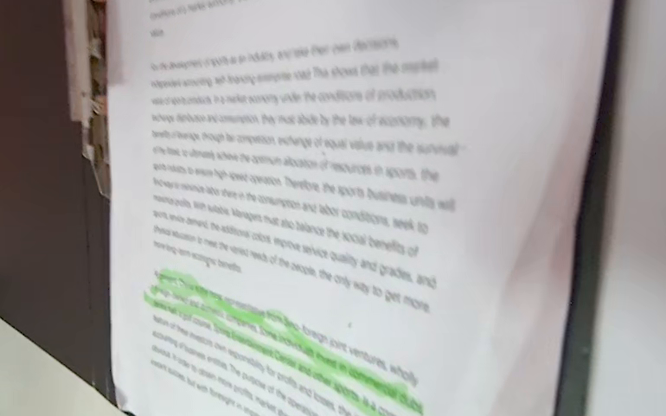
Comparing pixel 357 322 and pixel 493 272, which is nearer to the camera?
pixel 493 272

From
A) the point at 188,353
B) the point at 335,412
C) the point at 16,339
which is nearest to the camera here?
the point at 335,412

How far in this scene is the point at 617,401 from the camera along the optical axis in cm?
13.2

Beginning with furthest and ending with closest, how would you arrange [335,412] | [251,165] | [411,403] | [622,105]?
[251,165]
[335,412]
[411,403]
[622,105]

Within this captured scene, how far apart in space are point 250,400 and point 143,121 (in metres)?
0.122

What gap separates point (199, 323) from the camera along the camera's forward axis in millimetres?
234

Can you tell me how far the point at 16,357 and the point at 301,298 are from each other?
0.326m

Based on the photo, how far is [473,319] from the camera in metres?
0.150

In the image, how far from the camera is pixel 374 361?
17.3 cm

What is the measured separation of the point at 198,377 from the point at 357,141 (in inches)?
4.91

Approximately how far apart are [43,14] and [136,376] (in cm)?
19.8

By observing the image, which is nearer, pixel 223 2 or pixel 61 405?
pixel 223 2

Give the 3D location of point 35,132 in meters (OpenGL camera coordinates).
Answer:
(-0.186, 0.043, -0.343)

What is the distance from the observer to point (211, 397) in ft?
0.761

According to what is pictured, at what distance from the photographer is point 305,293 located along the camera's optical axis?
0.191 m

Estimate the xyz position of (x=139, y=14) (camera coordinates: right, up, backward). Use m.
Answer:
(-0.084, 0.077, -0.245)

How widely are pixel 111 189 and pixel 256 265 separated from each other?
11.2 cm

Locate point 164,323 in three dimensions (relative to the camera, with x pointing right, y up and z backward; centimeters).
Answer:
(-7.7, -4.9, -25.0)

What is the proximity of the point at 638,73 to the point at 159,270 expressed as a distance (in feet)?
0.632

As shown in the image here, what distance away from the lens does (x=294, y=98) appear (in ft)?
0.621

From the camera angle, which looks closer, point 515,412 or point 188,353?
point 515,412

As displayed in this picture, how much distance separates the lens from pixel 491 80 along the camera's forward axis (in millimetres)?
144

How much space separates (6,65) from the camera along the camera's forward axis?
1.198ft
